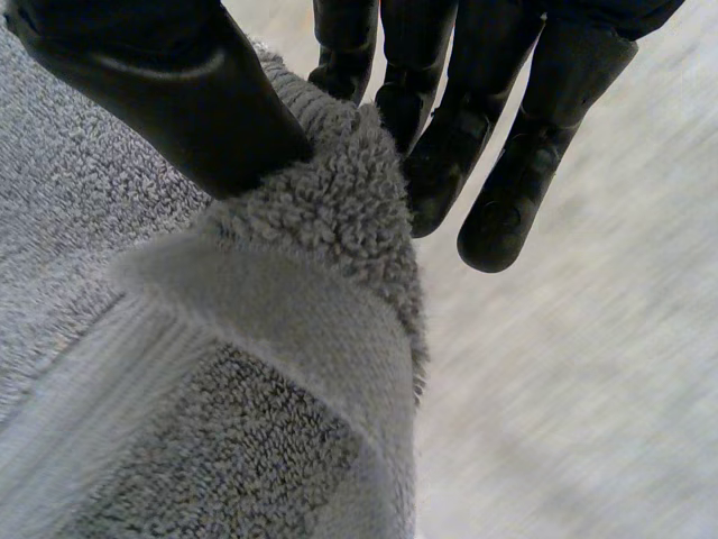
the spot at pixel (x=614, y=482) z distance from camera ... 0.42 m
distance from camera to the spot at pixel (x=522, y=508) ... 0.46 m
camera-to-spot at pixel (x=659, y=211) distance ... 0.43 m
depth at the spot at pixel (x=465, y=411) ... 0.49 m
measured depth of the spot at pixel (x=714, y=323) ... 0.40 m
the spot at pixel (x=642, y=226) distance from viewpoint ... 0.43 m
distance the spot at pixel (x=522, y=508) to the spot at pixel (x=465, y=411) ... 0.11 m
